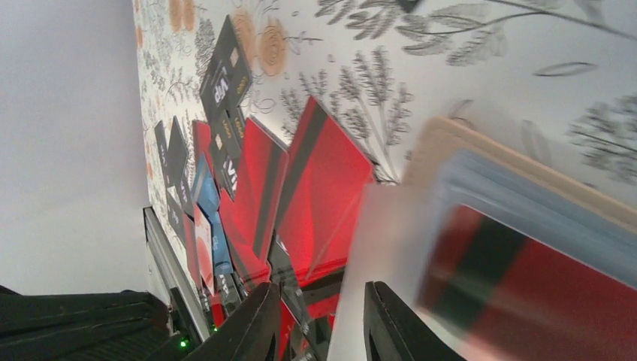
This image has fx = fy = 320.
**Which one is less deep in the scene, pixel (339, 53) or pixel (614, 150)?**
pixel (614, 150)

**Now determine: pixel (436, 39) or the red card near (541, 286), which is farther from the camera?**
pixel (436, 39)

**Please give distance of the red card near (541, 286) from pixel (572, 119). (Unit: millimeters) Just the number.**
40

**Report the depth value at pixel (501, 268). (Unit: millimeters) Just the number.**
78

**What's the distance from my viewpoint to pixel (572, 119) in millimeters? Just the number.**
77

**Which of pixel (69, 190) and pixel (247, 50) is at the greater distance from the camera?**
pixel (69, 190)

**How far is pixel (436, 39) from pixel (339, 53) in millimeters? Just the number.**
46

